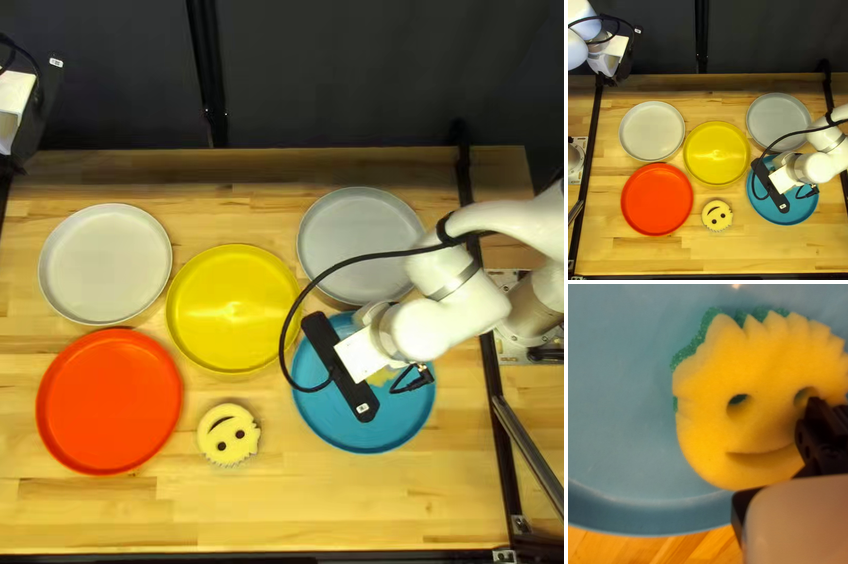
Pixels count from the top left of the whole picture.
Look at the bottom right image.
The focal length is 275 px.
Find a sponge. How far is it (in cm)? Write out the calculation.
Pixel: (767, 424)
Edge pixels: (698, 474), (807, 318)
Apparent size = √((807 - 698)² + (474 - 318)²) = 190 px
Physical size ≈ 9.7 cm
Depth = focal length × physical size / apparent size = 275 × 9.7 / 190 = 14.0 cm
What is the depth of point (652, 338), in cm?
14.5
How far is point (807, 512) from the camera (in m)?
0.07
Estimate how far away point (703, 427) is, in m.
0.14
